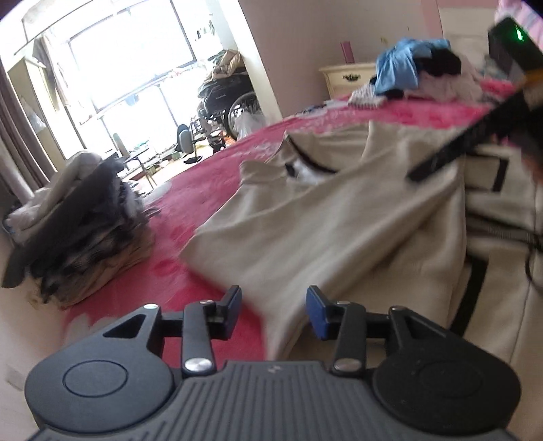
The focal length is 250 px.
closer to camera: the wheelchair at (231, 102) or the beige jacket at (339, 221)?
the beige jacket
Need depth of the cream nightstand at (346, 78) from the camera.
1.406 m
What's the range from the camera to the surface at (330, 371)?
0.060 m
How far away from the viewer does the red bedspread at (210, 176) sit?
0.567 m
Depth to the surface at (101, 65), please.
2.105 m
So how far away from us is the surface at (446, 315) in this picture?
0.163 m
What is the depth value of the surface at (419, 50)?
0.553 m
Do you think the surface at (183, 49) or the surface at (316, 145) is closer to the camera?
the surface at (316, 145)
